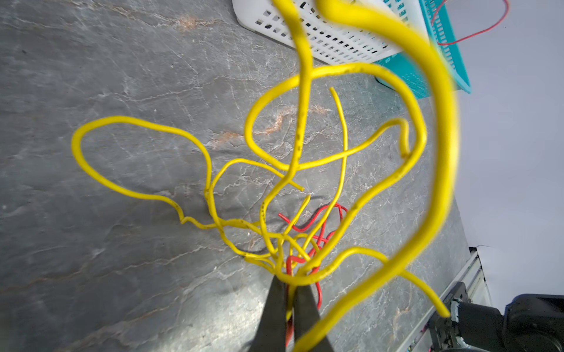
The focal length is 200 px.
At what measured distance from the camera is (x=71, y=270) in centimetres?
10.4

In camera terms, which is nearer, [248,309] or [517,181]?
[248,309]

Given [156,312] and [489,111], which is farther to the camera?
[489,111]

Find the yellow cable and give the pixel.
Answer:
(445, 146)

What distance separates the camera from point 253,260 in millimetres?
162

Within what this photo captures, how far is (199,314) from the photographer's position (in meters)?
0.133

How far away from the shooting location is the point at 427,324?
0.315 metres

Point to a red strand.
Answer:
(319, 292)

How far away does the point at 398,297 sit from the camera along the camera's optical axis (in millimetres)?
279

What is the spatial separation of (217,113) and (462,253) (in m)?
0.647

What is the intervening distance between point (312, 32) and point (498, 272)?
766 mm

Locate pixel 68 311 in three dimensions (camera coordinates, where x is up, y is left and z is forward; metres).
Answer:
(-0.066, 0.110, 0.100)

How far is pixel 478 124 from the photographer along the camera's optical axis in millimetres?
567

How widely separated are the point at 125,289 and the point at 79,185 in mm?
61

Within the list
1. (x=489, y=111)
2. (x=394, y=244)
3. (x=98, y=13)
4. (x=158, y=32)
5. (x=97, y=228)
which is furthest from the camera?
(x=489, y=111)

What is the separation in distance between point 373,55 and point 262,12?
15.8 centimetres

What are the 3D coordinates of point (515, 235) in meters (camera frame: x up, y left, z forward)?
(-0.153, -0.603, 0.519)

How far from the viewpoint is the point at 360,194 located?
0.276 meters

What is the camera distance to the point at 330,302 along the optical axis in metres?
0.203
